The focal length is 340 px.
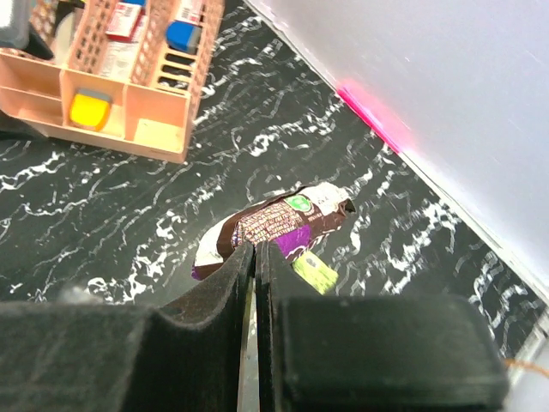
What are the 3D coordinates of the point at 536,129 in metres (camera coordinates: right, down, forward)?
(0.338, -0.103, 0.431)

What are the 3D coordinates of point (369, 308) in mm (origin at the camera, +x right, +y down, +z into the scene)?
(9, 10, 33)

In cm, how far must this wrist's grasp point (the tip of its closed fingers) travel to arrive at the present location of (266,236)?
1.4

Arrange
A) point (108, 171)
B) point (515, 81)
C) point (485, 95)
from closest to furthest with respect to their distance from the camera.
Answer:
1. point (515, 81)
2. point (485, 95)
3. point (108, 171)

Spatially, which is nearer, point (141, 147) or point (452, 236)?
point (141, 147)

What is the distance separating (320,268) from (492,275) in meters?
0.311

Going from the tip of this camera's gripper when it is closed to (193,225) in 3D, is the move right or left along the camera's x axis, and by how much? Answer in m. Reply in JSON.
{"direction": "left", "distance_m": 0.112}

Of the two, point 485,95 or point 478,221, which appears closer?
point 485,95

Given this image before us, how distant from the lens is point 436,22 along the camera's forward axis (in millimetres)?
432

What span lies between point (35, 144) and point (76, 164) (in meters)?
0.065

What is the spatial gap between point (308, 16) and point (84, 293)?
0.551m

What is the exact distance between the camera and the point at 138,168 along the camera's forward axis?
504 mm

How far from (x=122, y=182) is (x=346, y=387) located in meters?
0.522

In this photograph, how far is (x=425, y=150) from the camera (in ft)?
1.891

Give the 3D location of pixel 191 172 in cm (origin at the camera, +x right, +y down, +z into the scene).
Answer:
(-12.8, -5.6, 51.8)

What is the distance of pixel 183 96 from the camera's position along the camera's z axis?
0.451m

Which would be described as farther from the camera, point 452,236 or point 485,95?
point 452,236

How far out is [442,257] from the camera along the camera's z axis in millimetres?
560

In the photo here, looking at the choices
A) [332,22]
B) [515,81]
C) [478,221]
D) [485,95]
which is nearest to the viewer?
[515,81]

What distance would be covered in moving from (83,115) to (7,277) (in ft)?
0.772

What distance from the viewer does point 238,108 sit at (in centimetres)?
56.3

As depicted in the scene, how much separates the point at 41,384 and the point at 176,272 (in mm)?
470

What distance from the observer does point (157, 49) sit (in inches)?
21.28

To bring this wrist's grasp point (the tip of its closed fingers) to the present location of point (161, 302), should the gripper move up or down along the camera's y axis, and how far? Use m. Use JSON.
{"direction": "down", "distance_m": 0.111}

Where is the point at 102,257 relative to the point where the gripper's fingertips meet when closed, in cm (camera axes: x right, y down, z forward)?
(-23.0, 4.9, 31.3)

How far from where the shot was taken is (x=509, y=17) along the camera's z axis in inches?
14.73

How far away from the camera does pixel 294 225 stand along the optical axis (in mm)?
174
